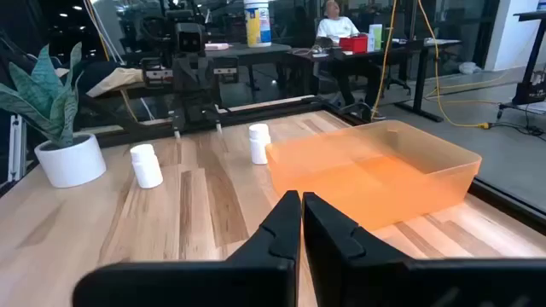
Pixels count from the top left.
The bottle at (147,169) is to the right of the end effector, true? no
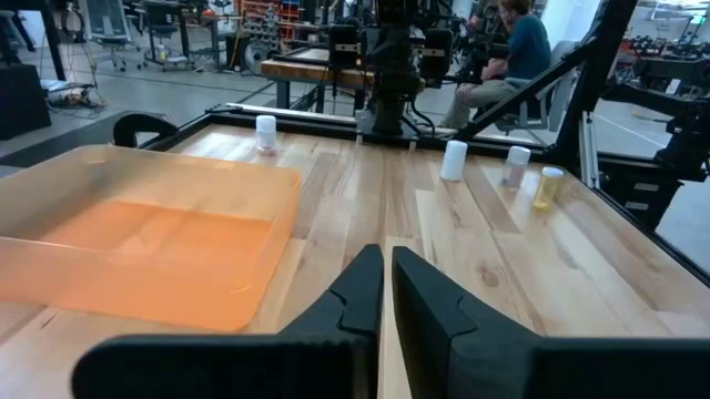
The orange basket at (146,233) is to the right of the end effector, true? no
